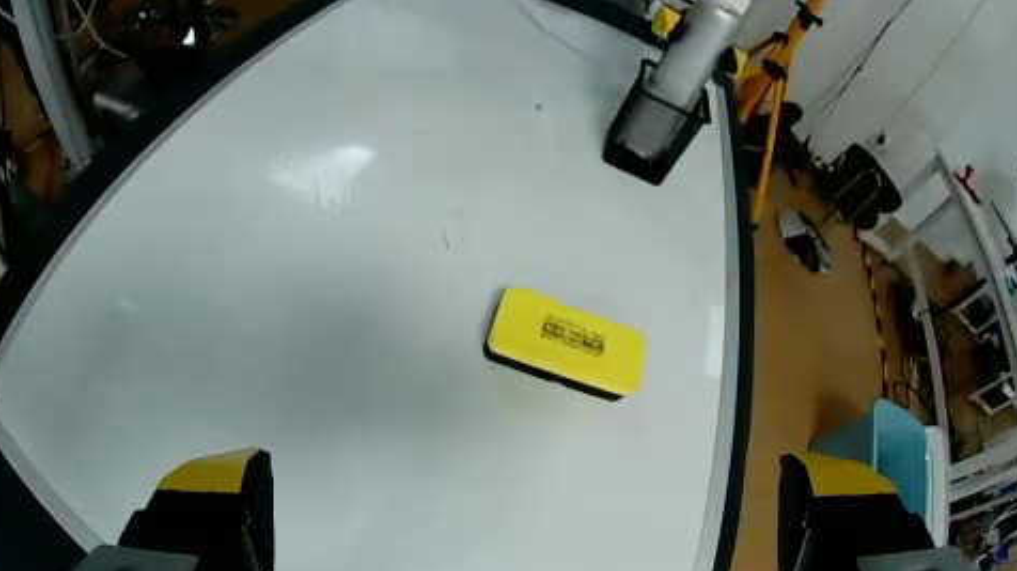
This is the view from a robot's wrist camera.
farther from viewpoint the eraser vs the holder: holder
required jaw opening for the eraser (centimeters): 5
longest extent of the eraser (centimeters): 11
